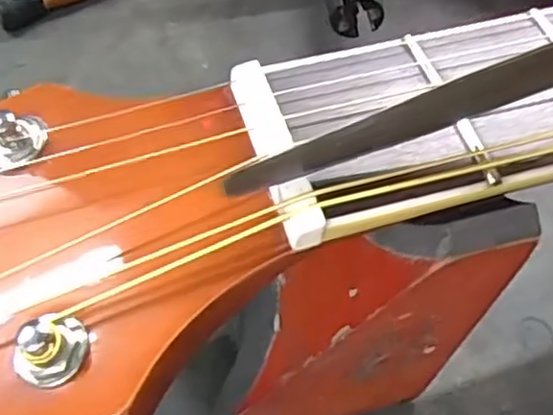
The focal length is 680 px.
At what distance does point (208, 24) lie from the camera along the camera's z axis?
30.7 cm

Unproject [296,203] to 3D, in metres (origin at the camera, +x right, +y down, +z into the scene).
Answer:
(0.004, -0.001, 0.128)

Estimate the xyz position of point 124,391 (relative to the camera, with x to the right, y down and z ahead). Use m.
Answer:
(-0.027, 0.033, 0.123)

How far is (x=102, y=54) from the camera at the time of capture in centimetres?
28.9

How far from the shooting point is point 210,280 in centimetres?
13.1

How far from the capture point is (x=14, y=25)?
29.1 cm

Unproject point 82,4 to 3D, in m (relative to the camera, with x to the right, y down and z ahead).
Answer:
(-0.088, -0.092, 0.302)

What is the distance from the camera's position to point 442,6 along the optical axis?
32.6 centimetres

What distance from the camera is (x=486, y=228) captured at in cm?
14.0

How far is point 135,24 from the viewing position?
304mm

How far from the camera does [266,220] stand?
12.8 centimetres

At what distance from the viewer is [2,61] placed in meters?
0.281
